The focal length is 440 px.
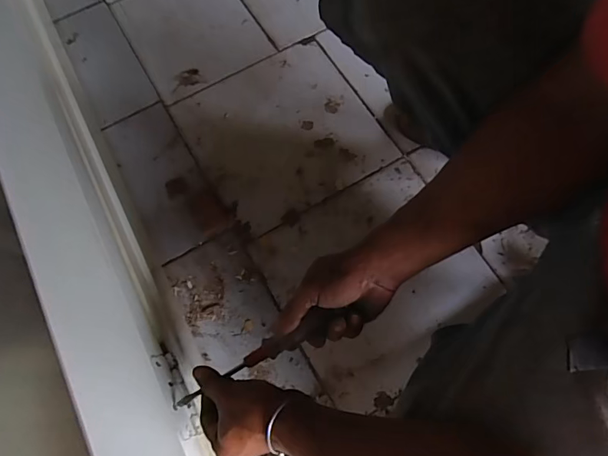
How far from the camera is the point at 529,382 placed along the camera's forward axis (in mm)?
351

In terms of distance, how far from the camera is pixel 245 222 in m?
0.73

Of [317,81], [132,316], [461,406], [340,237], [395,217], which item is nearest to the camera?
[461,406]

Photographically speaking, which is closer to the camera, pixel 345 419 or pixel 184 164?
pixel 345 419

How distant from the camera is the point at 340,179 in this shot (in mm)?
755

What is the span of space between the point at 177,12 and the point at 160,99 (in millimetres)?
189

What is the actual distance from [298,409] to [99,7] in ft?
2.94

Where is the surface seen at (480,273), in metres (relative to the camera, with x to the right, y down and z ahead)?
(0.278, 0.072, 0.688)

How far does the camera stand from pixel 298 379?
643mm

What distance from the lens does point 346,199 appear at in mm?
738

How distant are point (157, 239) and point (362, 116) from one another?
1.380 feet

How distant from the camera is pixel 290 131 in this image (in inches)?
31.33

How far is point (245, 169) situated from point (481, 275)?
0.43 m

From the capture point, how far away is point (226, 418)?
0.41m

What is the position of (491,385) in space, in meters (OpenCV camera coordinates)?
(0.159, 0.133, 0.370)

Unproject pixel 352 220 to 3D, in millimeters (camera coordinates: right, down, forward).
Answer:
(79, -13, 711)

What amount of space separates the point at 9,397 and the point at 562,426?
74.9 cm

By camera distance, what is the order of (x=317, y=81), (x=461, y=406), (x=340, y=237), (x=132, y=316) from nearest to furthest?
(x=461, y=406) → (x=132, y=316) → (x=340, y=237) → (x=317, y=81)

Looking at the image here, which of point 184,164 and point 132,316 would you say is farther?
point 184,164

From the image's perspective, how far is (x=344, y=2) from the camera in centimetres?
41.1

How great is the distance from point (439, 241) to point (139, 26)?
29.86 inches

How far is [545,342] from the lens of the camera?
0.35m

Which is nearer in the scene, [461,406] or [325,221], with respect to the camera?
[461,406]
